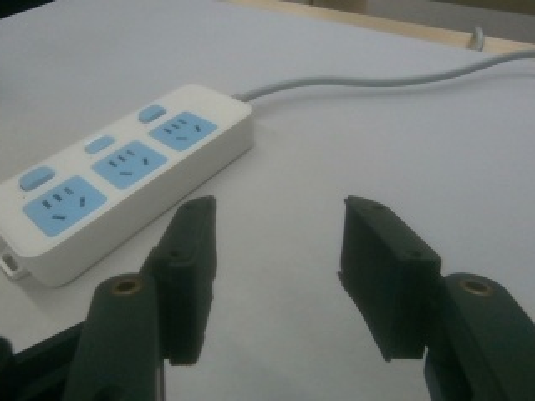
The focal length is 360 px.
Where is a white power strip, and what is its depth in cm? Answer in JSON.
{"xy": [67, 209], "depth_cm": 18.9}
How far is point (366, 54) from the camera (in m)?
0.362
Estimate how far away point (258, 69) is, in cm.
34.9
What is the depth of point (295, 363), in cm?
15.8
